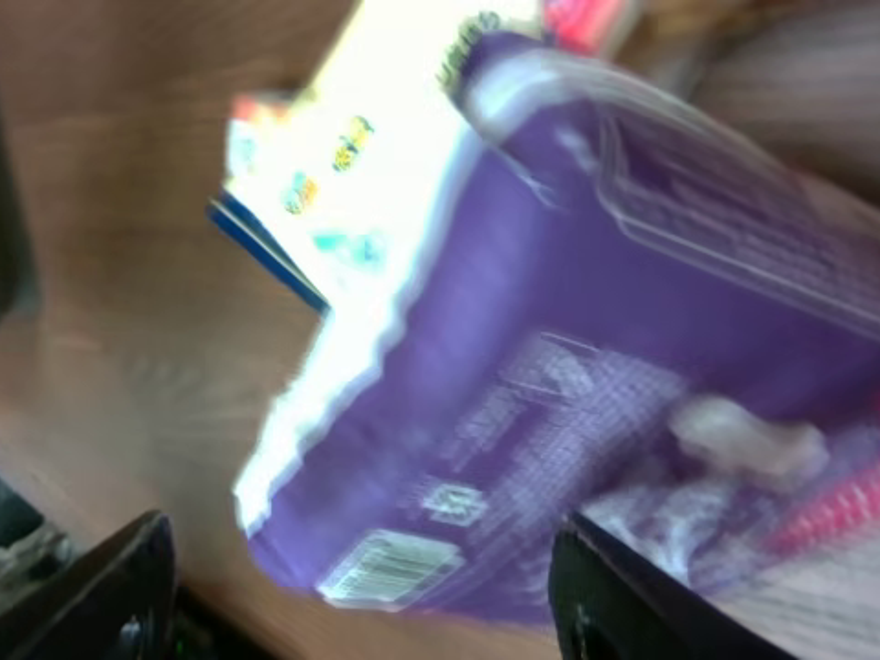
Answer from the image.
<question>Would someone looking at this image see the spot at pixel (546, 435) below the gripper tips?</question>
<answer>no</answer>
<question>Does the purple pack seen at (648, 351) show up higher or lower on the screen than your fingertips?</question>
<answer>higher</answer>
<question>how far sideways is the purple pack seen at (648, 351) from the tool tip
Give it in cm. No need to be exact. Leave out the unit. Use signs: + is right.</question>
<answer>+4</answer>
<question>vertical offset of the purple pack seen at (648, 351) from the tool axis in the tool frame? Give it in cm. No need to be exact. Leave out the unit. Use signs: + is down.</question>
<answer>-3</answer>
